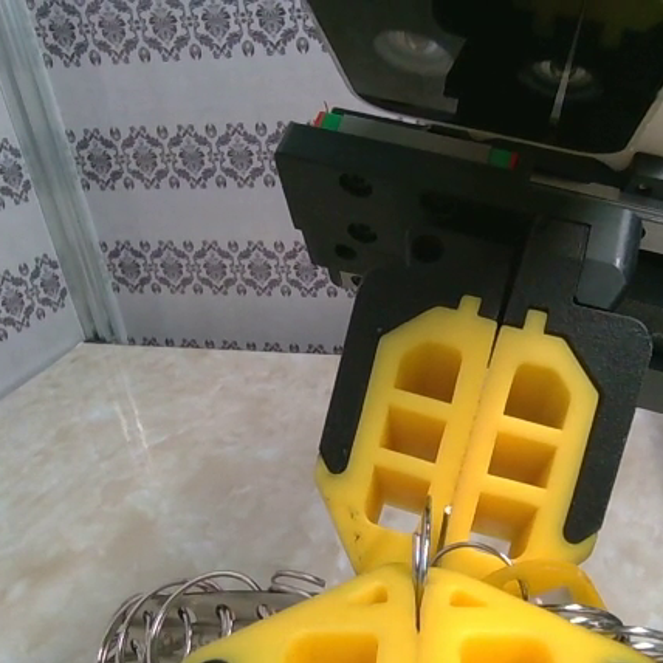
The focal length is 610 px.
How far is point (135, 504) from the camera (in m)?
0.48
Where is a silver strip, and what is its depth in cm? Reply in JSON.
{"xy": [99, 326], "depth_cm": 81.1}
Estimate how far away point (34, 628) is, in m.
0.38
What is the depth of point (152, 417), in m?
0.59
